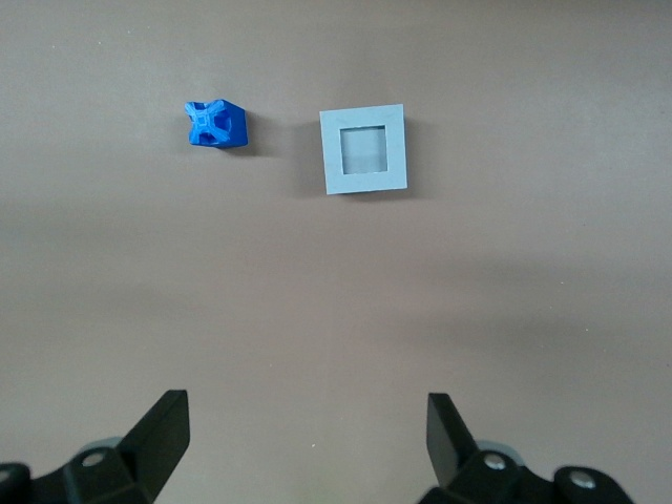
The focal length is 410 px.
Pixel 525,167 appears at a camera distance of 20.4 inches.
The vector from pixel 533,153 to pixel 242,121 has a length of 14.7 inches.
Between pixel 533,153 and pixel 261,391, the one that comes first in depth is pixel 533,153.
Between pixel 242,121 and pixel 179,353, the greater distance from the camera belongs to pixel 179,353.
As far as I can tell, pixel 88,355 is 23.4 inches from the camera.
Pixel 274,177 is at a depth of 21.0 inches.
Going straight from pixel 274,177 to pixel 525,167 covers 12.8 inches.
In the real scene, pixel 179,353 and pixel 261,391 are separated by 5.2 inches, point to point.
